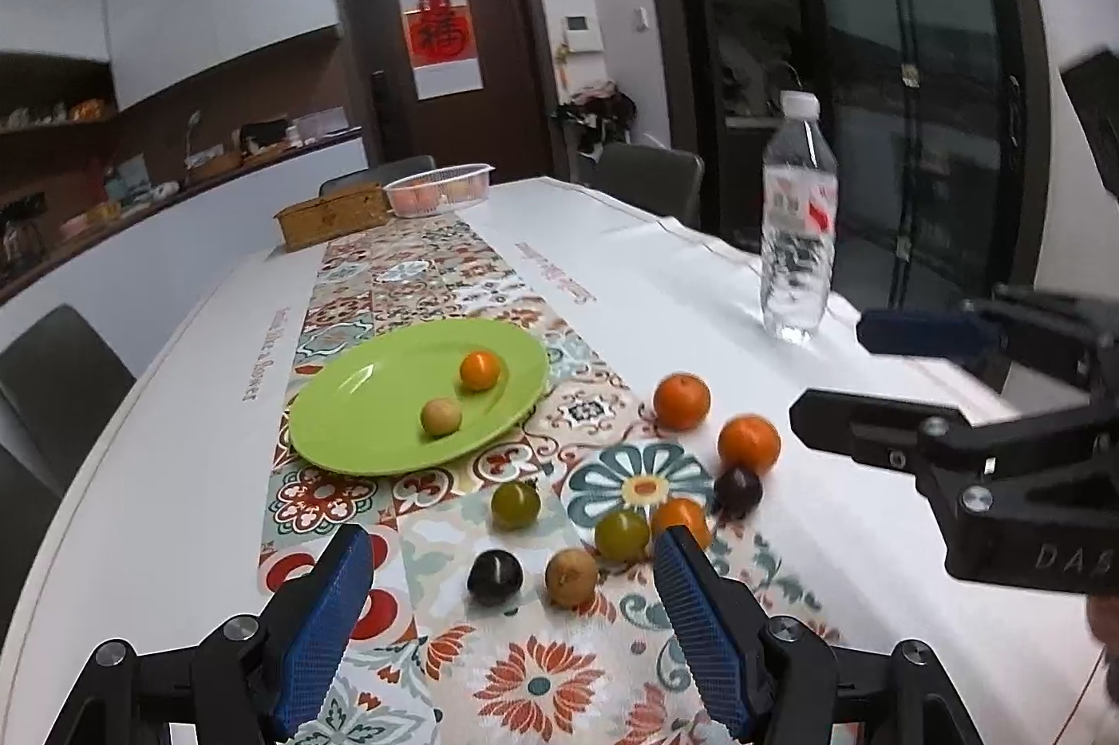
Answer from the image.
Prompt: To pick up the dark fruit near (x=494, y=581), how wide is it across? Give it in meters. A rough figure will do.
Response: 0.03 meters or so.

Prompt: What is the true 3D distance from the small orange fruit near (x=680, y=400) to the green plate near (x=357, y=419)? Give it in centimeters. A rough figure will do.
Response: Looks like 25 centimeters.

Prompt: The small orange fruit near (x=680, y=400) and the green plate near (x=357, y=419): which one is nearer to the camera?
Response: The small orange fruit.

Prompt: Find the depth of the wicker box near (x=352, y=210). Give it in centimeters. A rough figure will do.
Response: 101 centimeters or so.

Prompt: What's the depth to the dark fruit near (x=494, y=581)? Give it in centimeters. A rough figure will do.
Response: About 23 centimeters from the camera.

